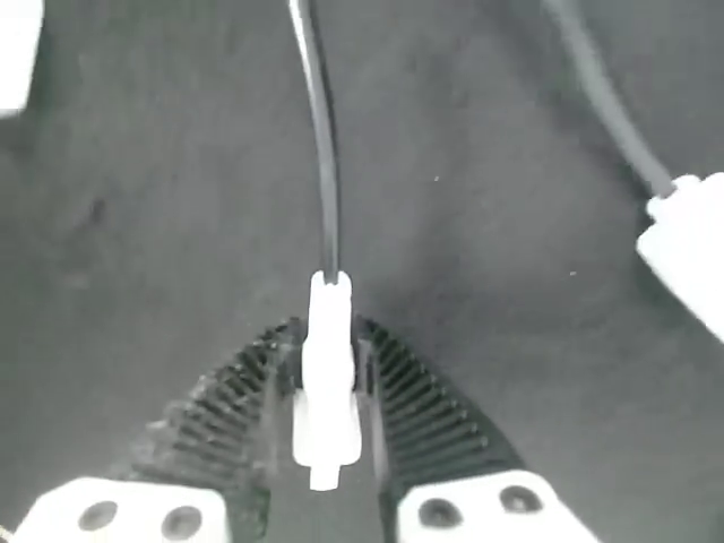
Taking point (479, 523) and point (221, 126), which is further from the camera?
point (221, 126)

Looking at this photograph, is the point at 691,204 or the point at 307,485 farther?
the point at 307,485

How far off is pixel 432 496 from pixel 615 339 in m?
0.104

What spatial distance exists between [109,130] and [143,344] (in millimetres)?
65

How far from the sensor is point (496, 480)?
0.079 m

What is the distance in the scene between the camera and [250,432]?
0.299 feet

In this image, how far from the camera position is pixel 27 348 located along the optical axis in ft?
0.530

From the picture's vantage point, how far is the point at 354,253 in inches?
5.74

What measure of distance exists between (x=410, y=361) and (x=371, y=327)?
0.057 ft

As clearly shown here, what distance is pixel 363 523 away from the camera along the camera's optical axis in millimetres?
188

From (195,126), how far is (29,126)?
43mm

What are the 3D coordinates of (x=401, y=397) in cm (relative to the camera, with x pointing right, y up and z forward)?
(0.9, -2.6, 10.1)

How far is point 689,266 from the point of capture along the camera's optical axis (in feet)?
0.425

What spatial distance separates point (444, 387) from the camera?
0.102 m

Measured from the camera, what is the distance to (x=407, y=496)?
3.04 inches

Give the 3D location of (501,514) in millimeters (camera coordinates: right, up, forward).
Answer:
(21, -36, 74)

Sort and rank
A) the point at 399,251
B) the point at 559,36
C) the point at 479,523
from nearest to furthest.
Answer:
the point at 479,523
the point at 559,36
the point at 399,251

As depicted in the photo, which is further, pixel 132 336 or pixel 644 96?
pixel 132 336

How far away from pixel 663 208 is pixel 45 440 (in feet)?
0.667

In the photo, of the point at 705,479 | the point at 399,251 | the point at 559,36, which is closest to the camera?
the point at 559,36

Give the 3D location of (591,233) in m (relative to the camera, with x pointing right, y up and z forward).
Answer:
(0.065, 0.008, 0.141)

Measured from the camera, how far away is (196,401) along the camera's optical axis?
98mm

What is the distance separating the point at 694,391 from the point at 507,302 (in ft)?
0.228
